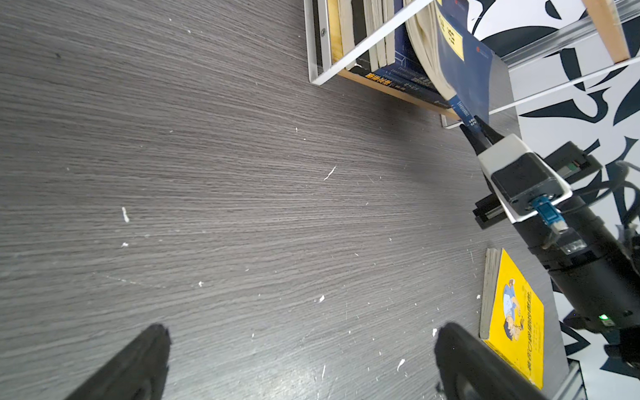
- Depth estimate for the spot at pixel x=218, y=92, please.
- 22.6 centimetres
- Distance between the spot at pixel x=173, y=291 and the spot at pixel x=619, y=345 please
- 37.2 centimetres
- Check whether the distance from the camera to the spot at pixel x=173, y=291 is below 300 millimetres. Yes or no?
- yes
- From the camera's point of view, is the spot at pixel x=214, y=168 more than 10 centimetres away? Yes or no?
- yes
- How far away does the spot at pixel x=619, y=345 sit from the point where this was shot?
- 26.9 centimetres
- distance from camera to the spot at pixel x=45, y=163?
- 15.2 centimetres
